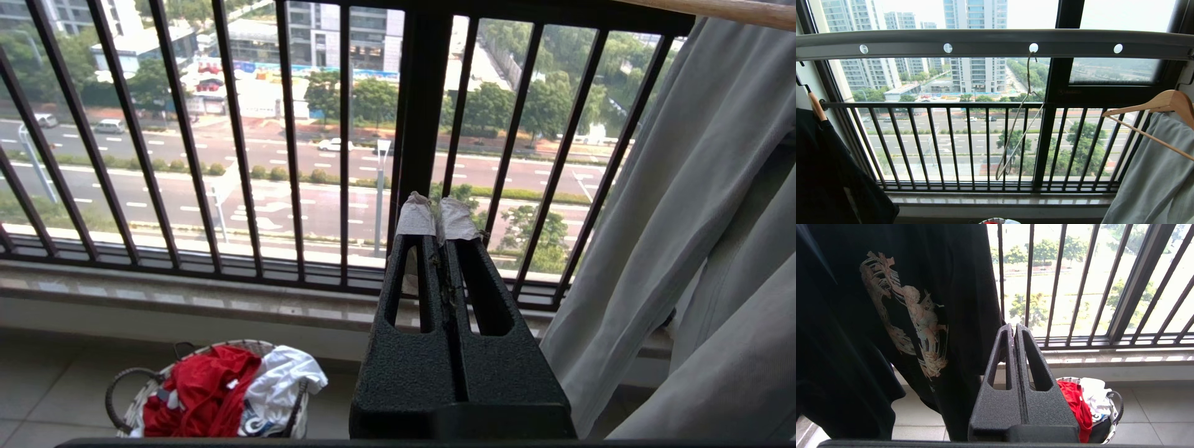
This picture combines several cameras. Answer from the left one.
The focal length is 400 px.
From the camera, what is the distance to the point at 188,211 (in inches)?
46.26

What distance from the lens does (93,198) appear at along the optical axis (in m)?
1.174

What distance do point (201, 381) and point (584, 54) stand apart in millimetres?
1021

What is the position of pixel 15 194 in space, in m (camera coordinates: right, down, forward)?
(-1.134, -0.088, 1.144)

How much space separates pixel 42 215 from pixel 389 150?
1.100 meters

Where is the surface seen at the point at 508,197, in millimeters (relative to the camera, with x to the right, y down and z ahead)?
(274, -73, 1072)

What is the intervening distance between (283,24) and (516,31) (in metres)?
0.487

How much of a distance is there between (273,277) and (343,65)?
658mm

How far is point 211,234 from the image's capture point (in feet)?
3.936

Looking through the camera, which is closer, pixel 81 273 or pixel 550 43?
pixel 550 43

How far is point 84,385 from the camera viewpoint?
48.32 inches

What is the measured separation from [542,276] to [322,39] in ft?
2.873

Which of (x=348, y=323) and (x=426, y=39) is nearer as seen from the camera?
(x=426, y=39)

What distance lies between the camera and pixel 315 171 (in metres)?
1.051

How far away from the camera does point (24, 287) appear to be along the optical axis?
3.885ft

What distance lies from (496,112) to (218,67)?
64.8 cm

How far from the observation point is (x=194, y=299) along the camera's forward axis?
118.1 centimetres

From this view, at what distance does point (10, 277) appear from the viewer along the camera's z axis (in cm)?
120.2

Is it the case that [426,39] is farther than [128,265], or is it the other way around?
[128,265]

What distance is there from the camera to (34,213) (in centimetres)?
118.7

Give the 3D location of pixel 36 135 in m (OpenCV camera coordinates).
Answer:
(-0.981, -0.237, 1.047)
